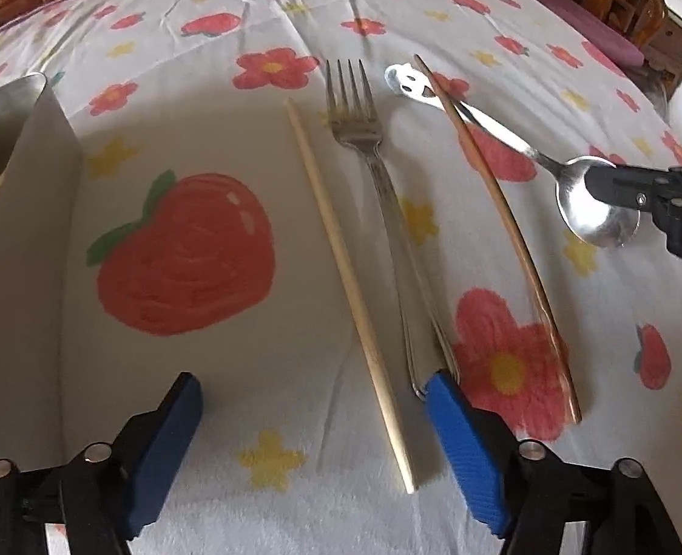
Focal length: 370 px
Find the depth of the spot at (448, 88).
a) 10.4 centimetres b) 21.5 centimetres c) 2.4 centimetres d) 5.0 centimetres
b
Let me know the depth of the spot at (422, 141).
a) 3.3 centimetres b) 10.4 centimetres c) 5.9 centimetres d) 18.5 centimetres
d
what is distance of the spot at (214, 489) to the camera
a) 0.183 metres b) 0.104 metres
b
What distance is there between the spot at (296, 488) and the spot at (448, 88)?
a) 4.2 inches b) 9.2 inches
b
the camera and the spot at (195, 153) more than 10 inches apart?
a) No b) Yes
a
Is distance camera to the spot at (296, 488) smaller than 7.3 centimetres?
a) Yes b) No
b
